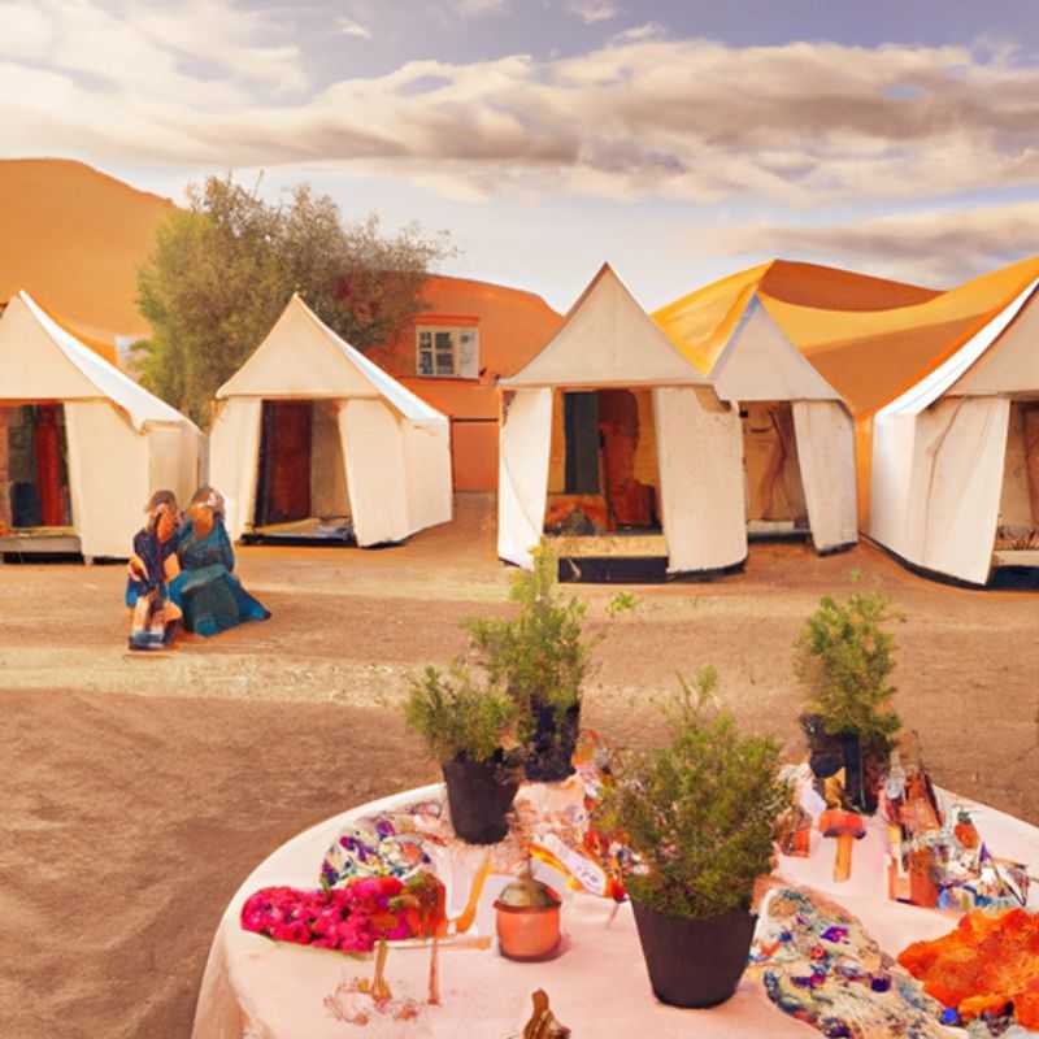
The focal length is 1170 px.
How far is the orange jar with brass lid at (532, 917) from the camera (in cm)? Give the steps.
Opposite edges: (527, 872), (527, 962)
Real size ≈ 22.2 cm
Apparent size = 962 - 872 = 90 px
Depth = focal length * real size / apparent size = 1170 * 22.2 / 90 = 288.6 cm
